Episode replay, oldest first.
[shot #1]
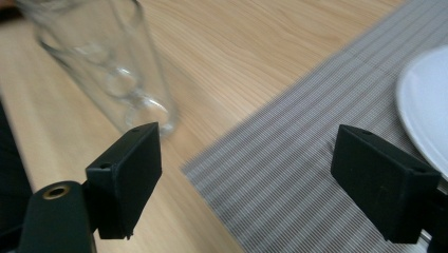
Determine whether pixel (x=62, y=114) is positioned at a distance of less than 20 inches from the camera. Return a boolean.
true
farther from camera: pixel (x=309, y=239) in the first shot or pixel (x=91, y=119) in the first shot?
pixel (x=91, y=119) in the first shot
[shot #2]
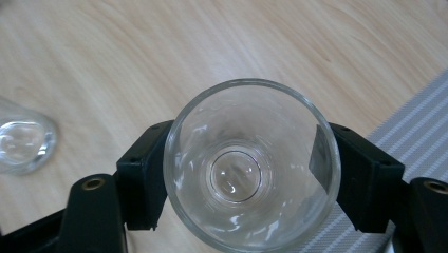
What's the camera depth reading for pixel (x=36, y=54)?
approximately 9.3 inches
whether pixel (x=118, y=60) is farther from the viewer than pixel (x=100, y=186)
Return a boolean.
true
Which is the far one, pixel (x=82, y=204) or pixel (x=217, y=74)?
pixel (x=217, y=74)
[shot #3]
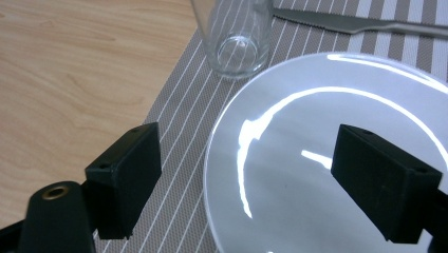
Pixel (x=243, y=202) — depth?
approximately 6.4 inches
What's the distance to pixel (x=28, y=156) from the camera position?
approximately 8.2 inches
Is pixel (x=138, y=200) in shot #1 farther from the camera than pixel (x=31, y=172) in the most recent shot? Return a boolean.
false
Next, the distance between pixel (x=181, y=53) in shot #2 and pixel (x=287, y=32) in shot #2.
approximately 4.9 inches
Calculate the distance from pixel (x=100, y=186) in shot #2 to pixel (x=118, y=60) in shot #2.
approximately 8.2 inches
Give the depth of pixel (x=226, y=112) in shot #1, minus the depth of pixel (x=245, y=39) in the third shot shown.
2.4 inches
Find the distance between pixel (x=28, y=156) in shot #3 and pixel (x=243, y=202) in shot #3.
approximately 7.9 inches
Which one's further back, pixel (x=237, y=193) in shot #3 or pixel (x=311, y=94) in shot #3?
pixel (x=311, y=94) in shot #3
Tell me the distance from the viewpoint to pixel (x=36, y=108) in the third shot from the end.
approximately 9.9 inches
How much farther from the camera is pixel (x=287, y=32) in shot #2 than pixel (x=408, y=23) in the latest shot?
2.1 inches
